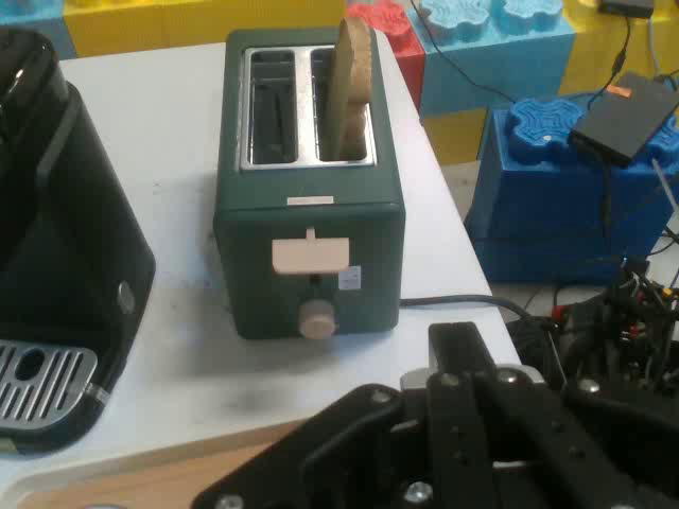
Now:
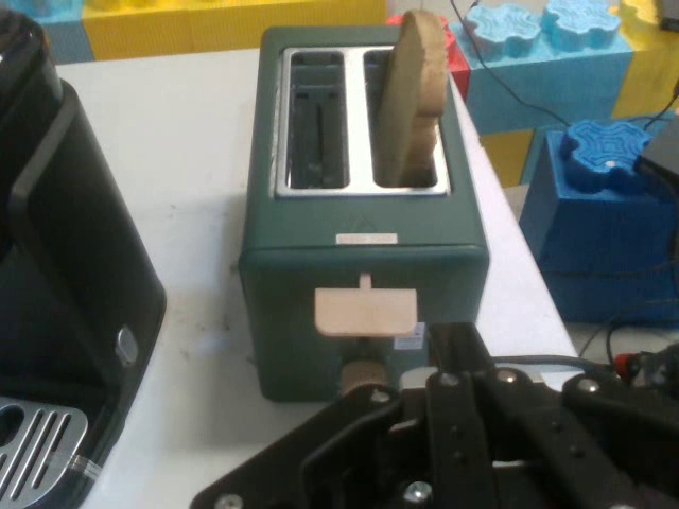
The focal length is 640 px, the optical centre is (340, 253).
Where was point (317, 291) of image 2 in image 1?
[274, 241]
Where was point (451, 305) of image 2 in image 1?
[380, 251]
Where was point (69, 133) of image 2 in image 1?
[75, 125]
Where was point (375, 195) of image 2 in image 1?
[317, 167]
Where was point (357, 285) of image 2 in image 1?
[304, 236]
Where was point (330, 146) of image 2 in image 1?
[288, 129]
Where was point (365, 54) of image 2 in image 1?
[312, 52]
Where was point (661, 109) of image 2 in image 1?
[602, 86]
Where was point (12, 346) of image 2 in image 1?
[32, 298]
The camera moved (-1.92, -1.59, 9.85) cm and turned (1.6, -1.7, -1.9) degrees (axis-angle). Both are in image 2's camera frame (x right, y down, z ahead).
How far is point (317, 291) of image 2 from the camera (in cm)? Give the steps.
Match in image 1: (274, 241)
Lens distortion: small
With the camera's turn undone = (274, 241) rotated by (-1.6, 1.7, 1.9) degrees = (293, 257)
Parallax in y = 257 - 291 = -34 px
Pixels from centre = 257 - 253 = 4 px
Depth = (focal length · move down - pixels from centre · move ahead) / parallax = (640 · (-1.59) - 4 · 9.85) / (-34) = (-1017.6 - 39.4) / (-34) = -1057 / (-34) = 31.1 cm
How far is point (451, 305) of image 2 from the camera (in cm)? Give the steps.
Match in image 1: (380, 251)
Lens distortion: small
With the camera's turn undone = (380, 251) rotated by (-1.6, 1.7, 1.9) degrees = (399, 271)
Parallax in x = 399 - 451 = -52 px
Pixels from centre = 399 - 340 = 59 px
Depth = (focal length · move right - pixels from centre · move ahead) / parallax = (640 · (-1.92) - 59 · 9.85) / (-52) = (-1228.8 - 581.15) / (-52) = -1809.95 / (-52) = 34.8 cm
